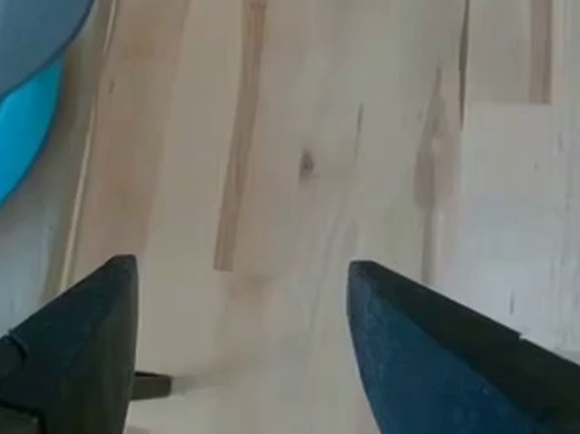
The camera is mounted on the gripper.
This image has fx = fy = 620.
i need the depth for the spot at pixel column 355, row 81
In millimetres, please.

Close to 375 mm.

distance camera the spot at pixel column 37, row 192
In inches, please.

Approximately 9.0 in.

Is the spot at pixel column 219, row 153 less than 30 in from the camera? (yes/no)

Yes

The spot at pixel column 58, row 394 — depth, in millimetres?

The depth is 61 mm.

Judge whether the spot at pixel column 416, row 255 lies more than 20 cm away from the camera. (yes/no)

Yes

